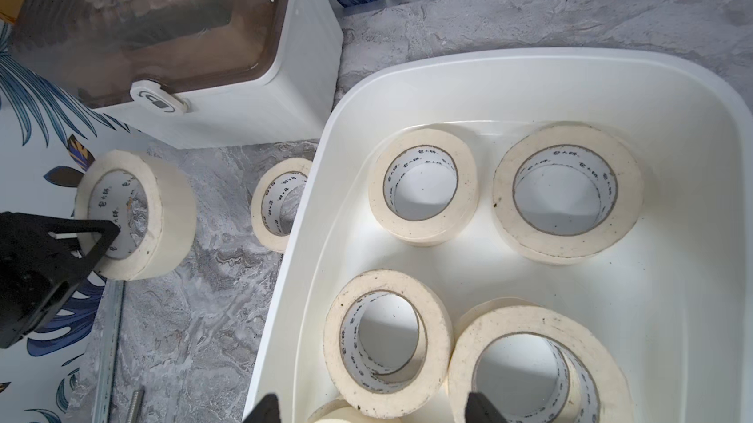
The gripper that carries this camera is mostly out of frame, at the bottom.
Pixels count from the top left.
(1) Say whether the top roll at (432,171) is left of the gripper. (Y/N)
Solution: N
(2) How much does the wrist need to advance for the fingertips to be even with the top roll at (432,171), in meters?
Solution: 0.295 m
